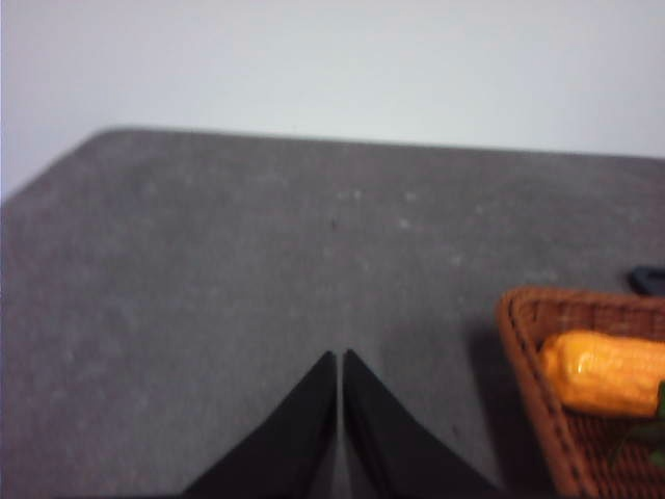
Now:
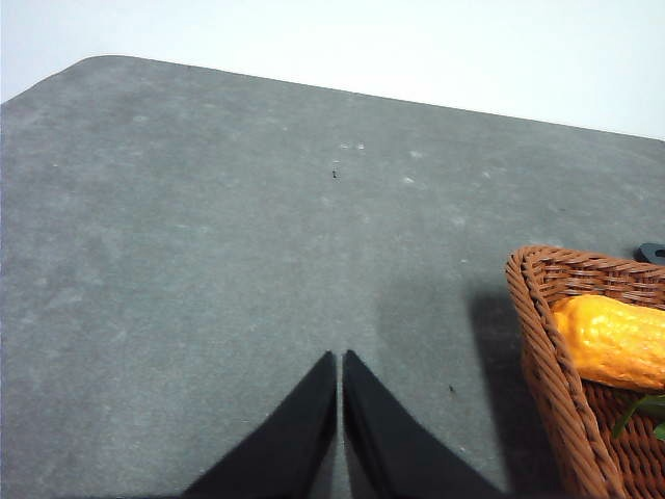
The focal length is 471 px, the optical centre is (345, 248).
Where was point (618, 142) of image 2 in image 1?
[608, 165]
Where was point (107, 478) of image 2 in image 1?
out of view
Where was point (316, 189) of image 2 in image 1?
[317, 241]
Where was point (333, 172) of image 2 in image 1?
[332, 222]
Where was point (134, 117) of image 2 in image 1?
[144, 188]
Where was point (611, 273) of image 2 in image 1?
[597, 308]
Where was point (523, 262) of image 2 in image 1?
[510, 306]
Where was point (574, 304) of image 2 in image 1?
[561, 342]
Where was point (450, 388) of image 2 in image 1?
[453, 429]
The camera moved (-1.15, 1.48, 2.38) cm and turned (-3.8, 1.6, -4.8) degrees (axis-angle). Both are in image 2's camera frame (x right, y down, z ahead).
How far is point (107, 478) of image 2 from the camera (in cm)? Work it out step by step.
Match in image 1: out of view, so can't triangulate
Depth ≈ 20.2 cm
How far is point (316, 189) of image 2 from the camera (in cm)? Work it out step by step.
Match in image 1: (317, 241)
Lens distortion: small
Corrected for the turn = (317, 241) rotated by (3.8, -1.6, 4.8) degrees = (306, 207)
Disparity in y = 207 − 189 = 18 px
Pixels from centre = 207 − 248 = -41 px
Depth = (focal length × move down − pixels from centre × move ahead) / disparity = (471 × 1.48 − (-41) × 2.38) / 18 = (697.08 − (-97.58)) / 18 = 794.66 / 18 = 44.1 cm
